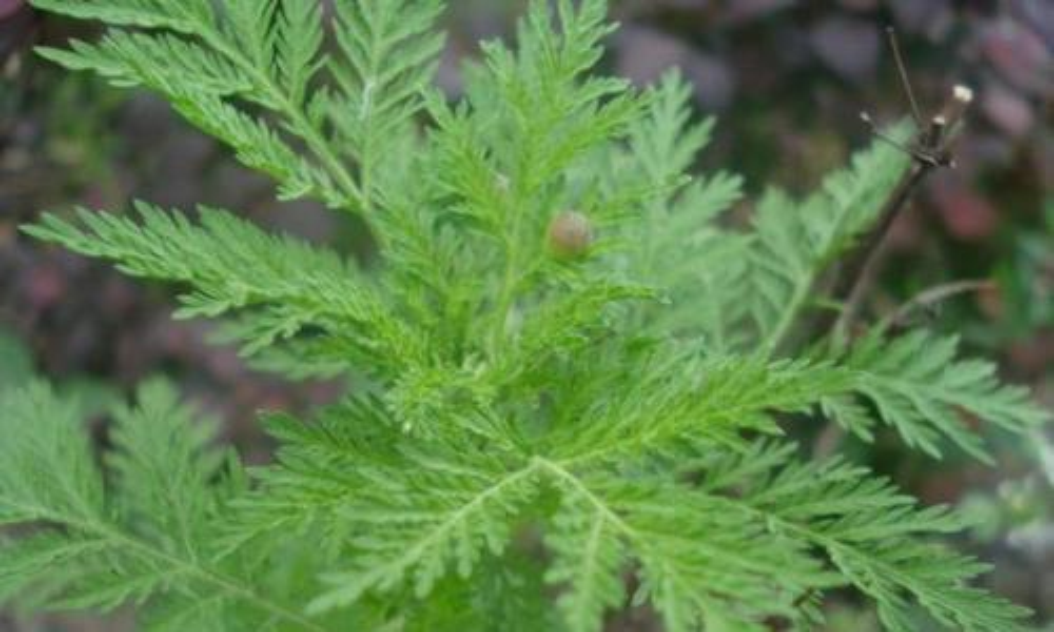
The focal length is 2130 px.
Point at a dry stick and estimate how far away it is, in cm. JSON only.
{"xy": [892, 209], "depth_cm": 56.5}
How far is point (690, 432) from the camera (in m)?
0.467
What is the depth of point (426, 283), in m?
0.511
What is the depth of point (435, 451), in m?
0.479
